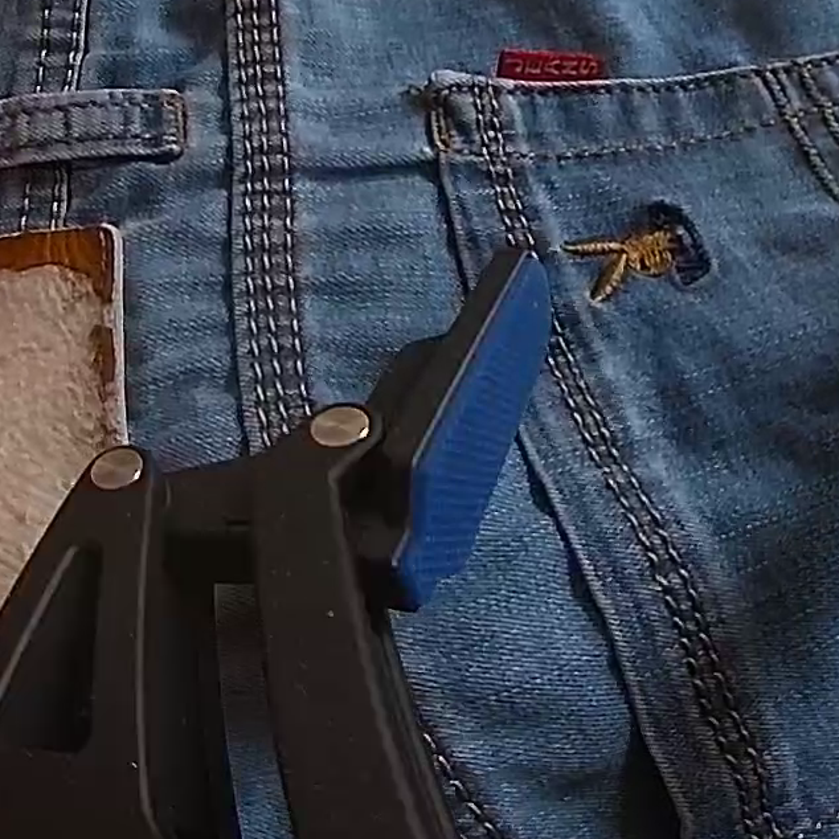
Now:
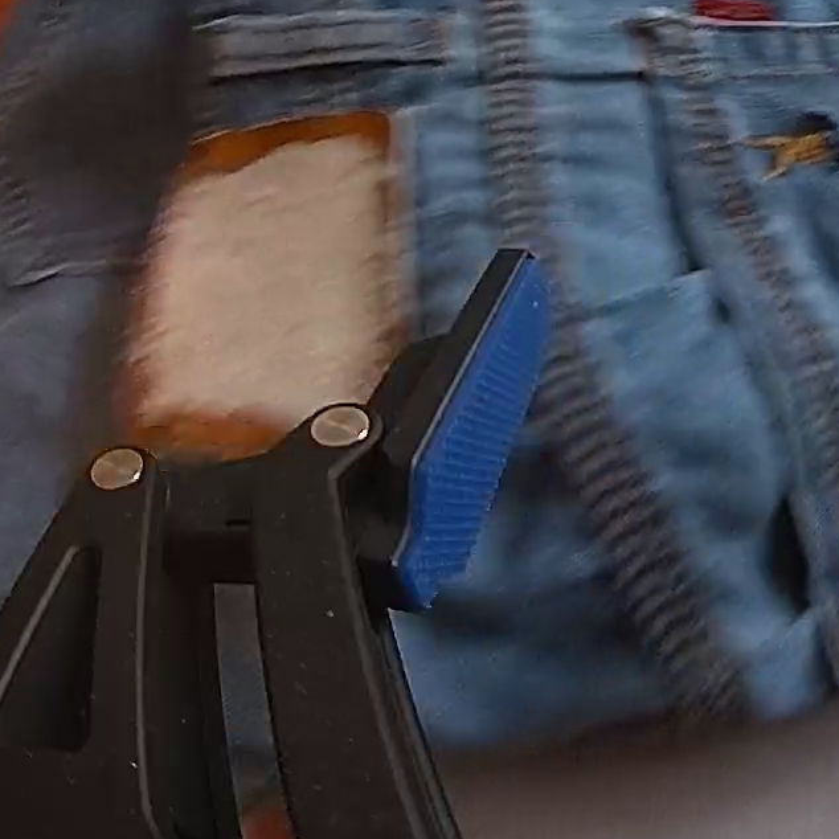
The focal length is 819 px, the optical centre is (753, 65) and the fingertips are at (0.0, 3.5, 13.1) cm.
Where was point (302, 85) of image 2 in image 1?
[19, 189]
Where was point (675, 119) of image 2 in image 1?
[473, 225]
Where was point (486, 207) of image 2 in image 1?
[226, 361]
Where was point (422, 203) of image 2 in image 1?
[147, 357]
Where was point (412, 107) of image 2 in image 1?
[140, 221]
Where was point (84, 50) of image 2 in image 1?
out of view
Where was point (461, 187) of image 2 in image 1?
[195, 333]
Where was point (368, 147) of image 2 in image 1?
[85, 278]
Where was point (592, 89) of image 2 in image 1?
[366, 187]
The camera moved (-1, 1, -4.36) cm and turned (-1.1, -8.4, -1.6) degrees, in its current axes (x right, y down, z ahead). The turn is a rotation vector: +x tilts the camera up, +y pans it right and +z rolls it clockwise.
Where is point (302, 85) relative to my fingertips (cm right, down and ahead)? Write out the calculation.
Same point in image 1: (19, 189)
Lens distortion: too large to triangulate
Estimated depth ≈ 14.7 cm
Right of the camera ≈ -9.1 cm
Down from the camera ≈ 0.4 cm
Offset = (right, down, depth) - fingertips = (-9.1, 0.4, 14.7) - (0.0, 3.5, 13.1) = (-9.1, -3.1, 1.6) cm
Between the fingers? no
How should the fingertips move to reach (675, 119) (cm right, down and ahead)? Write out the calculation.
Same point in image 1: (473, 225)
Lens distortion: too large to triangulate
Estimated depth ≈ 17.0 cm
Right of the camera = (x - centre x) * depth / focal length = (675 - 753) * 17.0 / 819 = -1.6 cm
Down from the camera = (y - centre y) * depth / focal length = (119 - 65) * 17.0 / 819 = 1.1 cm
Offset = (right, down, depth) - fingertips = (-1.6, 1.1, 17.0) - (0.0, 3.5, 13.1) = (-1.6, -2.4, 3.9) cm
Between the fingers? no
